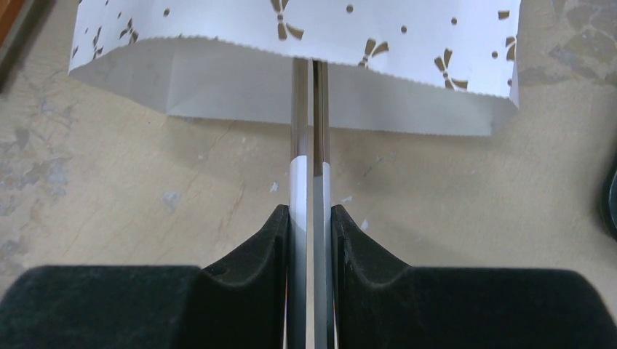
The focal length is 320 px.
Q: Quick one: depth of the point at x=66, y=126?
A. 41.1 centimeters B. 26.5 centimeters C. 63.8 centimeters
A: B.
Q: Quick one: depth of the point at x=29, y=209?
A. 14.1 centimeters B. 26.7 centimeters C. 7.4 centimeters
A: B.
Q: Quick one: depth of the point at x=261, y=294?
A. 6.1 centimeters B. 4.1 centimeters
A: A.
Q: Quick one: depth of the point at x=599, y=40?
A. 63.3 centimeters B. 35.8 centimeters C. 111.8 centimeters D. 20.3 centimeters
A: D.
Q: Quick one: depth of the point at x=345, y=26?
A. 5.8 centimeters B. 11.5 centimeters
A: B.
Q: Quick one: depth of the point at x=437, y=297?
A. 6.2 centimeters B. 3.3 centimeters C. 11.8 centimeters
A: B.
